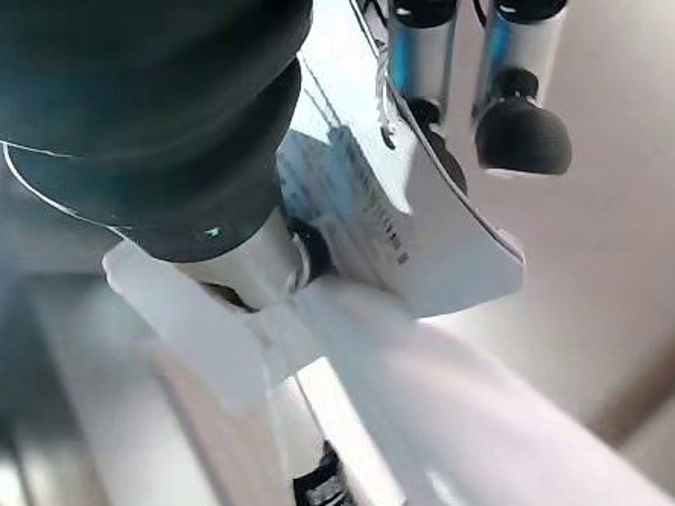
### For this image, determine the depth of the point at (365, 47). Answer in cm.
11.6cm

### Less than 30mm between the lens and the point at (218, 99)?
no

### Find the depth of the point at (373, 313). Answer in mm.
188mm

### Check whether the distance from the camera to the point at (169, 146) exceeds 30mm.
yes

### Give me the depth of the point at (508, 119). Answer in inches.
5.0in

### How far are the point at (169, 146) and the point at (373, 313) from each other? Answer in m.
0.134m

